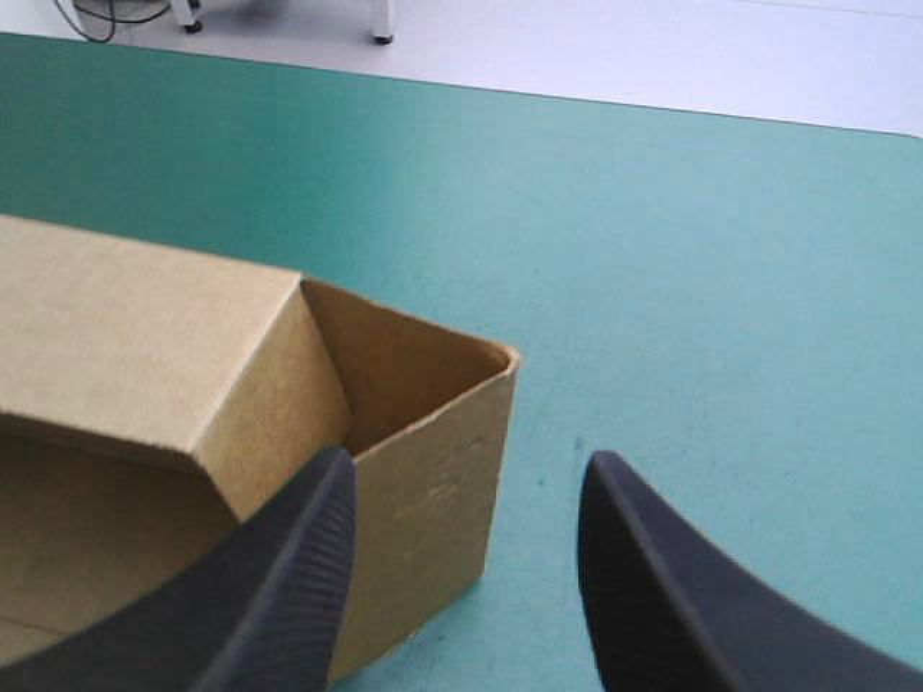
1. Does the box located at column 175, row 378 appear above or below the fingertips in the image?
above
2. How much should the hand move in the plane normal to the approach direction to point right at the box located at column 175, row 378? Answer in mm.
109 left and 46 down
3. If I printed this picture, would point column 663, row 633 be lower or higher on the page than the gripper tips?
lower
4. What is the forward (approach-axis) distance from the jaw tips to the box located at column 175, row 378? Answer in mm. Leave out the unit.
141
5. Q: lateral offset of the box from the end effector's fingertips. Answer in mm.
109 left
